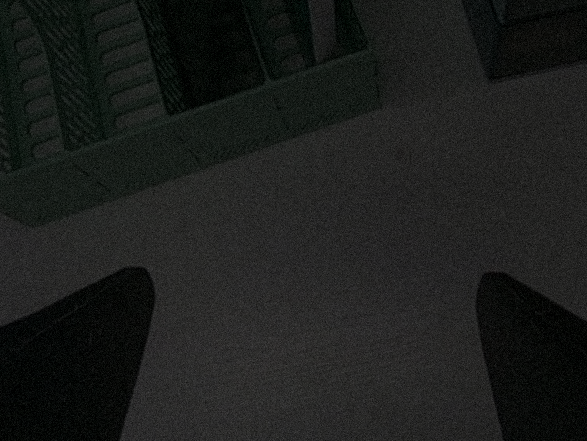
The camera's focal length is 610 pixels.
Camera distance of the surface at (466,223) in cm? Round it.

48 cm

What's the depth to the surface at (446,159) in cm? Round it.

50 cm

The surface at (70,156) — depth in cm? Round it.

46 cm

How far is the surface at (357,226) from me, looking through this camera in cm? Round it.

49 cm

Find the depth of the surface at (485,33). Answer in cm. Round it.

48 cm

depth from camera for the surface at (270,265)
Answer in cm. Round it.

50 cm

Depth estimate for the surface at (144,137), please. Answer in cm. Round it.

46 cm

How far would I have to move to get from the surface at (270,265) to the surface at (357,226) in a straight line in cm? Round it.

8 cm

